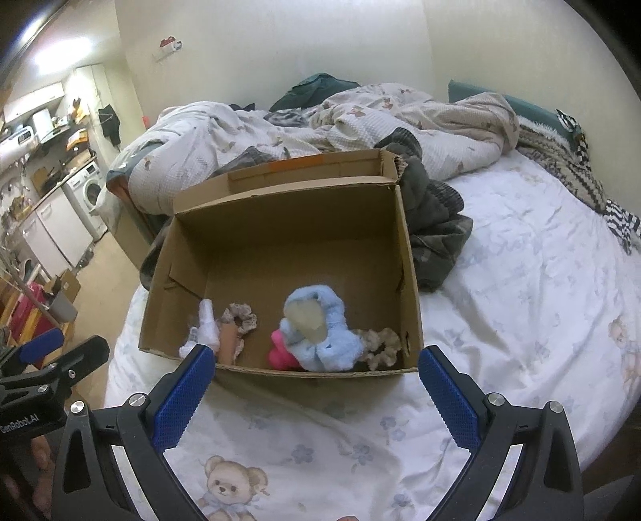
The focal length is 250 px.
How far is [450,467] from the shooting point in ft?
0.526

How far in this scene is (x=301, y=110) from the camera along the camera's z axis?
117.0 cm

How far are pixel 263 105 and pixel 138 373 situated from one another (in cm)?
163.9

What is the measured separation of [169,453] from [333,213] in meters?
0.358

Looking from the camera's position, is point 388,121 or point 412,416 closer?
point 412,416

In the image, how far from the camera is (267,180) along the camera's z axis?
41.9cm

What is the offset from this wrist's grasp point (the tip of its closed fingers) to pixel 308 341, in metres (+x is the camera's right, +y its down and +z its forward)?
(-0.011, 0.021, 0.090)

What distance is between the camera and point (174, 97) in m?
1.139

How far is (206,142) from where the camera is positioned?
590 mm

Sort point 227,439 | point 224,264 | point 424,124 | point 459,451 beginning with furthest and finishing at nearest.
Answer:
point 424,124 > point 224,264 > point 227,439 > point 459,451

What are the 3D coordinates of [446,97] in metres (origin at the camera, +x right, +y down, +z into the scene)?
(0.836, -1.174, 1.124)

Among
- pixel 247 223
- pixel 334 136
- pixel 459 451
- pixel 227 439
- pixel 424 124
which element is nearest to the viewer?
pixel 459 451

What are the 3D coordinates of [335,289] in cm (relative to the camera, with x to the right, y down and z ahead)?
(2.1, 1.5, 30.5)

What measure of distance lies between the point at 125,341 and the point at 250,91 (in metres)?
1.608

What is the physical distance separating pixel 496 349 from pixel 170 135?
98.0 centimetres

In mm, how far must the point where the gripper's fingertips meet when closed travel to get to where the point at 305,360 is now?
93

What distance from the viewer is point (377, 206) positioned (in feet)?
0.865

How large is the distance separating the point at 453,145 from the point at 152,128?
1.178m

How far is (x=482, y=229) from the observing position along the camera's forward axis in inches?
14.28

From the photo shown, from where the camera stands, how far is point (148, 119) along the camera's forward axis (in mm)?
1185

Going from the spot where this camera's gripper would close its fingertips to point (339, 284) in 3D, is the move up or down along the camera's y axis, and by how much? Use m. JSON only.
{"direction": "up", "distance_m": 0.029}

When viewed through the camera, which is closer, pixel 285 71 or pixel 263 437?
pixel 263 437

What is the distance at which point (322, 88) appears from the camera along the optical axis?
1128 millimetres

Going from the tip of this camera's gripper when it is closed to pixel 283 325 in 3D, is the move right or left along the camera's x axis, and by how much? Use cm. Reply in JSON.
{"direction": "left", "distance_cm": 3.5}

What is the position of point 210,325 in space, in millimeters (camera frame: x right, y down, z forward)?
(-127, 56, 266)

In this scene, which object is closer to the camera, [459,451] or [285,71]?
[459,451]

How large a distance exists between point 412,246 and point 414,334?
15.4cm
